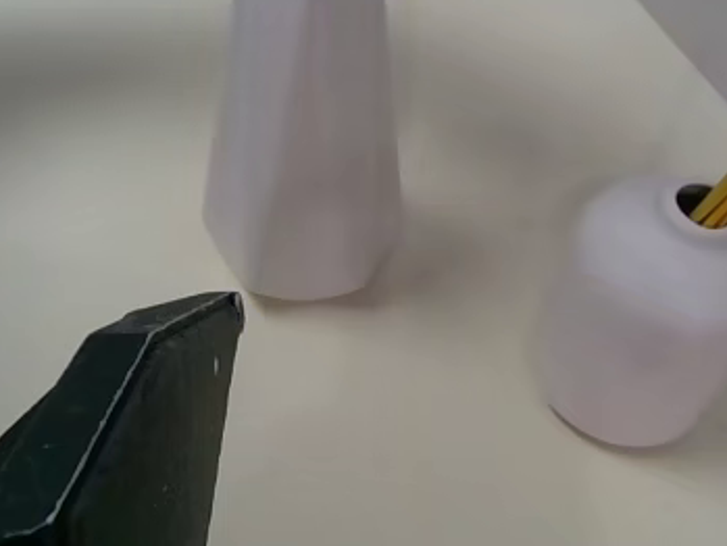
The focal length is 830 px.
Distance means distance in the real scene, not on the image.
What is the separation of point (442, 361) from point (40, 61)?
245mm

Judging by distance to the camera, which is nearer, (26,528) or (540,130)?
(26,528)

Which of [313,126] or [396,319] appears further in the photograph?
[396,319]

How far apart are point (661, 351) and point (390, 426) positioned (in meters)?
0.098

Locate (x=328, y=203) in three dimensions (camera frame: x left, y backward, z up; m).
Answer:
(0.012, -0.281, 0.024)

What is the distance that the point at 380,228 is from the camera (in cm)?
30.3

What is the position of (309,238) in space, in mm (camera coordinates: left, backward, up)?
(18, -291, 12)

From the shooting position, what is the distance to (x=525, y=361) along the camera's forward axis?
0.314 metres

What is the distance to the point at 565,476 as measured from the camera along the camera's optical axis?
0.940 ft

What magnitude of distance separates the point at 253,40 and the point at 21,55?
0.206 meters

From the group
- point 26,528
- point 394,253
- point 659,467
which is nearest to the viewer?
point 26,528

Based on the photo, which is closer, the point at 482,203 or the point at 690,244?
the point at 690,244

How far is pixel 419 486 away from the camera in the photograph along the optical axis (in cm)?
28.0

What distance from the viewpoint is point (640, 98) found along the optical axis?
42.6 cm

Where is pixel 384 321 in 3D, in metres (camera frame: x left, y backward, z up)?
(-0.009, -0.321, -0.019)

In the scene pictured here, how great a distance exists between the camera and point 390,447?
0.288 metres

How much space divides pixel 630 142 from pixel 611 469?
0.182 metres

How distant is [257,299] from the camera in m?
0.321

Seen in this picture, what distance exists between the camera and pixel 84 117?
37.8 cm

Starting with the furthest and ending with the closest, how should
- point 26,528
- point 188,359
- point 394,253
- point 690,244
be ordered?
point 394,253, point 690,244, point 188,359, point 26,528

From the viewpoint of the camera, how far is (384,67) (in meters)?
0.264

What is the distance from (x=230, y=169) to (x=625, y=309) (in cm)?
13.8
